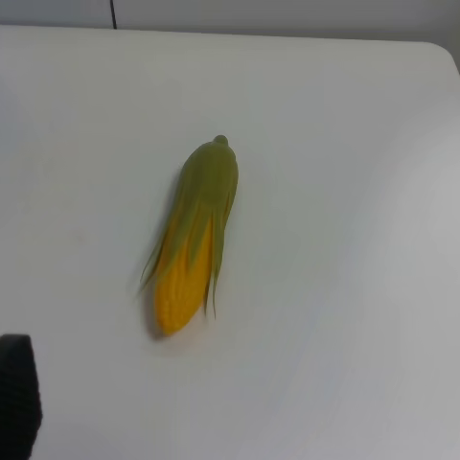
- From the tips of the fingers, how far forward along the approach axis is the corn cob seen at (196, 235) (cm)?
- Approximately 29.6 cm
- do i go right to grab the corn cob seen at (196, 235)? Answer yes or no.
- No
